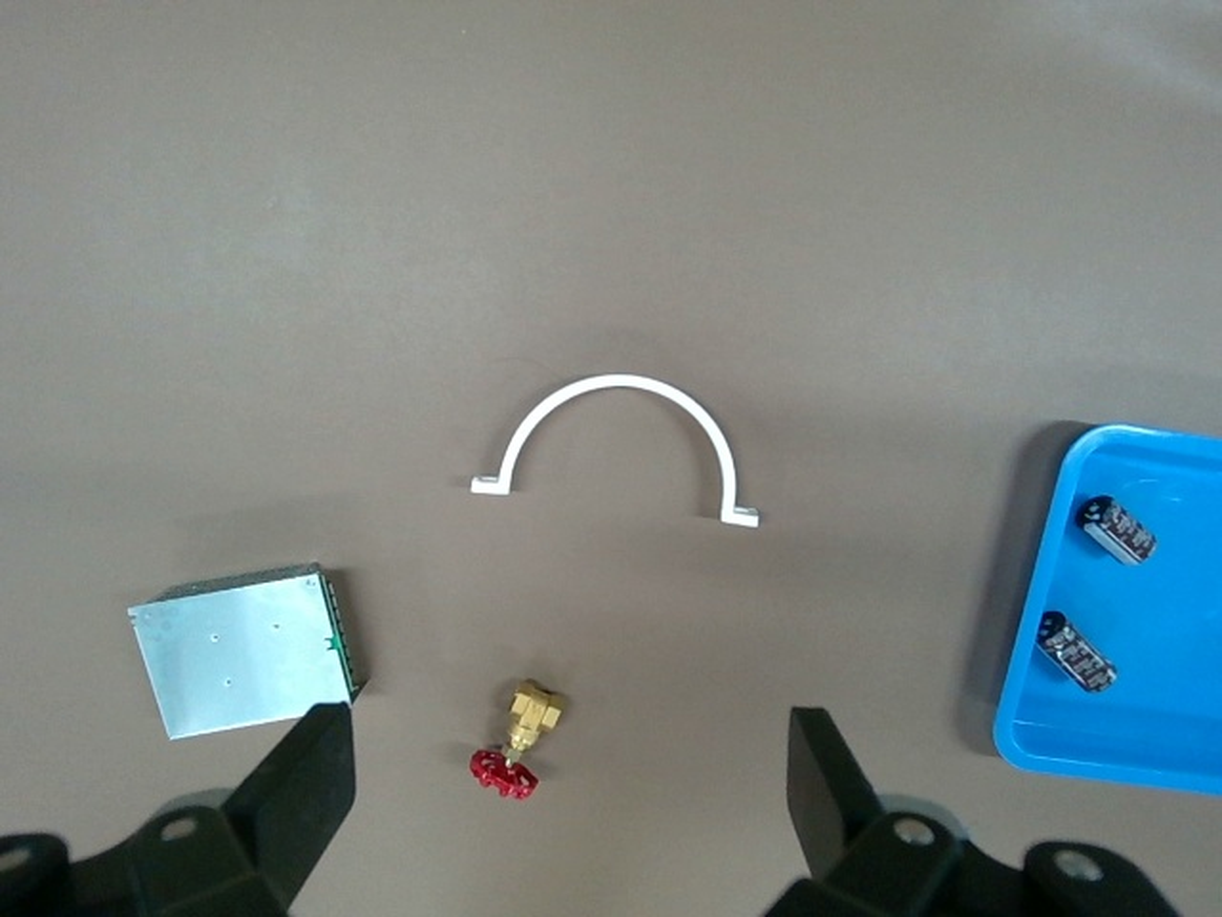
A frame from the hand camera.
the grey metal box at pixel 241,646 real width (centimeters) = 13.5
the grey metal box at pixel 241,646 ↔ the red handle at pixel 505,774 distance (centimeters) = 20.2
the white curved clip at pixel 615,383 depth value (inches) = 19.4
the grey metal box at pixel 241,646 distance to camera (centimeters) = 49.7
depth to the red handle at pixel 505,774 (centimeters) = 52.7
